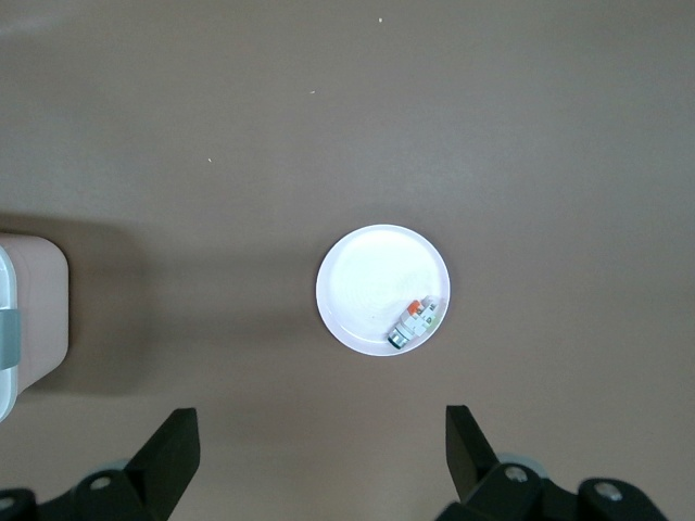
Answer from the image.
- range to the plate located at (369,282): 59.0cm
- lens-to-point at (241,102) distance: 56.4cm
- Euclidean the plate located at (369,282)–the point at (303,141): 21.4cm
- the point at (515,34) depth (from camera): 55.2cm
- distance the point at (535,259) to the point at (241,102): 46.1cm
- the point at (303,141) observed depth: 57.1cm
